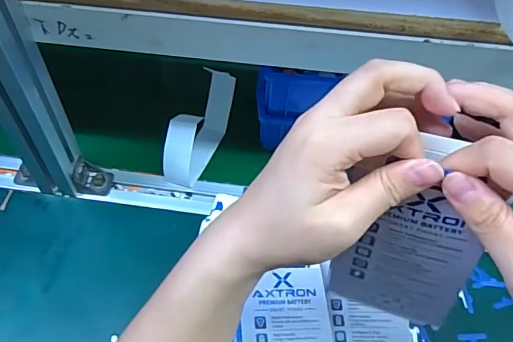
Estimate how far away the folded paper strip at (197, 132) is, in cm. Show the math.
Edge pixels: (228, 73), (167, 181)
True size ≈ 14.0 cm
Size in the image = sqrt((228 - 167)^2 + (181 - 73)^2) = 124 px
Focal length ≈ 460 px
Depth = focal length * true size / size in the image = 460 * 14.0 / 124 = 51.9 cm
